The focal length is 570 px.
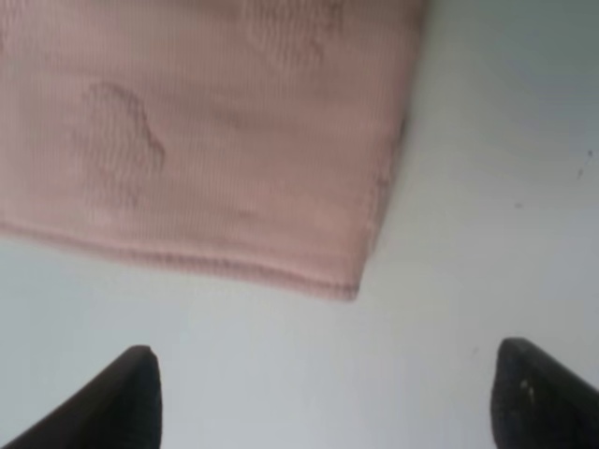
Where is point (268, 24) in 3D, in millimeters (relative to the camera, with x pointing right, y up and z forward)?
(-8, 52, 151)

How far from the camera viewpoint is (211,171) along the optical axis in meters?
0.164

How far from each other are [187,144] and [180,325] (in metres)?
0.059

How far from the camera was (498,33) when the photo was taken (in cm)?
15.1

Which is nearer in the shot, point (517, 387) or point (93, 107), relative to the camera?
point (517, 387)

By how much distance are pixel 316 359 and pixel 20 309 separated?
9.6cm

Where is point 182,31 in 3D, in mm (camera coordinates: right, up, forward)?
(-31, 51, 152)

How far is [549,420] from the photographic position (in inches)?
3.52

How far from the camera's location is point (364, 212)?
0.165 meters

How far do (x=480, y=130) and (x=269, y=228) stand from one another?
0.216 feet

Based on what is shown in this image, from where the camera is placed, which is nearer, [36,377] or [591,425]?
[591,425]

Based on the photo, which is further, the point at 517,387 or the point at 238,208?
the point at 238,208

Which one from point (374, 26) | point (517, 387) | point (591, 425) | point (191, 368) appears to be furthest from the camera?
point (191, 368)

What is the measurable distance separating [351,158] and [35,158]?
0.300 feet

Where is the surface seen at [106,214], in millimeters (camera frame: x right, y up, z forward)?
(-57, 2, 170)

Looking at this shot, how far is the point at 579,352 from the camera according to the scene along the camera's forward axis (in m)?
0.177

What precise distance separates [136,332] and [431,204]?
101 millimetres

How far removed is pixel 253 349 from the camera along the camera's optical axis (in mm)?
183

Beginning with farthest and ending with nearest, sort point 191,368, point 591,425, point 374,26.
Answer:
point 191,368, point 374,26, point 591,425

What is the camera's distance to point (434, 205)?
16.7 cm

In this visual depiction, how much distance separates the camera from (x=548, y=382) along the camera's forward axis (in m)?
0.090

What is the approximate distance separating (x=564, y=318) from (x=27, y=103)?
169 millimetres

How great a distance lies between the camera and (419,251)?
0.171 m
